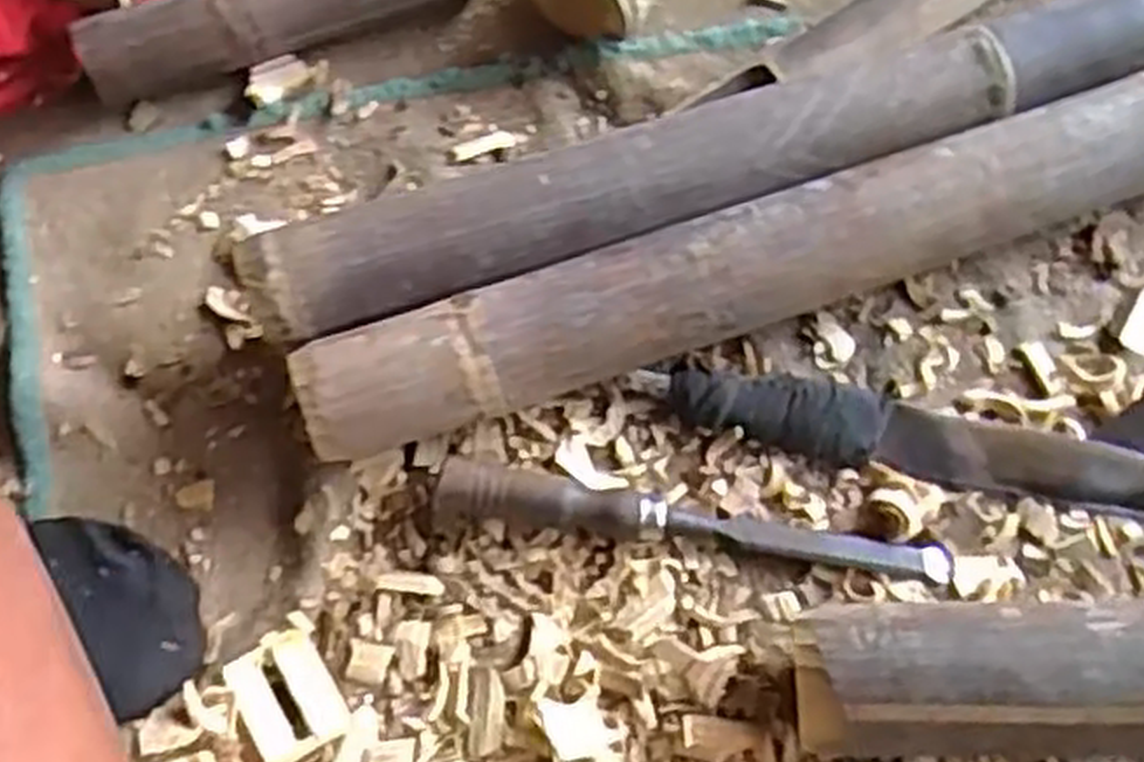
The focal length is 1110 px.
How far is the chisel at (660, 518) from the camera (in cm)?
52.8
